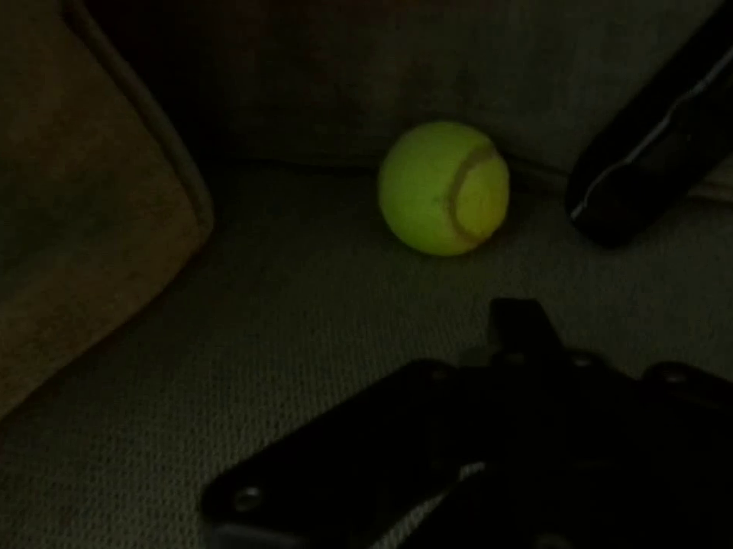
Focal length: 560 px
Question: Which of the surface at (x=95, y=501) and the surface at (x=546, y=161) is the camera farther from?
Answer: surface at (x=546, y=161)

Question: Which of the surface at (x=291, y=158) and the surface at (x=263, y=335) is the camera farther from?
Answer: surface at (x=291, y=158)

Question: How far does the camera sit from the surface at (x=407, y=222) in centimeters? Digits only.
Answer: 24.9

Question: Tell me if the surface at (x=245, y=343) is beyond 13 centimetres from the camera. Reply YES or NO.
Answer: YES

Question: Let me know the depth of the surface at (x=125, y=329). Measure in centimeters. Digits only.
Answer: 24.8

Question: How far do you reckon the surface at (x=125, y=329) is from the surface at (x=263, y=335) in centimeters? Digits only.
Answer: 5.9

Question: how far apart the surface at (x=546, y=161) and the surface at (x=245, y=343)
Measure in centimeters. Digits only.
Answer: 16.2

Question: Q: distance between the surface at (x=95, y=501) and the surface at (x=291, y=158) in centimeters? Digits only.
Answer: 18.0

